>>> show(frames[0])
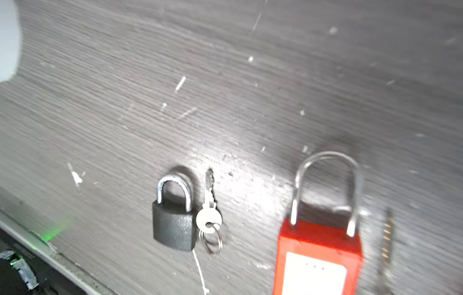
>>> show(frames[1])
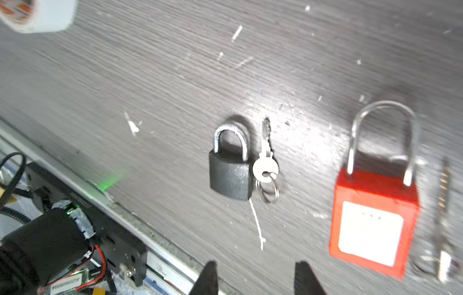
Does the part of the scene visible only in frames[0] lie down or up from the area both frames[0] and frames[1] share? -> up
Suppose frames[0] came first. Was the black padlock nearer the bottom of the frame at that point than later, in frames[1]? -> yes
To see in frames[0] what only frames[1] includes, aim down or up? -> down
